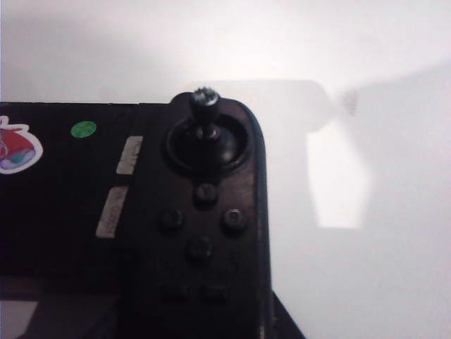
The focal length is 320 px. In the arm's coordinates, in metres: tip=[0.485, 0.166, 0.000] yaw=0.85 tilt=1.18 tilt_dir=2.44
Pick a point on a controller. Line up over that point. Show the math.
Controller: pixel (137, 201)
Where the gripper would land: (199, 293)
Error right in the picture ≈ -0.018 m
Error up in the picture ≈ 0.021 m
Picture right, in the arm's axes = (cos(yaw), sin(yaw)) = (cos(0.85), sin(0.85)) = (0.660, 0.751)
Picture up, in the arm's axes = (-sin(yaw), cos(yaw)) = (-0.751, 0.660)
Move = error right * picture right + error up * picture up = -0.018 * (0.660, 0.751) + 0.021 * (-0.751, 0.660) = (-0.028, 0.000) m
Goal = tip + move = (0.485, 0.166) + (-0.028, 0.000) = (0.457, 0.166) m
Distance to move = sqrt((-0.028)^2 + 0.000^2) = 0.028 m
Already lined up (within 0.02 m)? 0.028 >= 0.02, so no
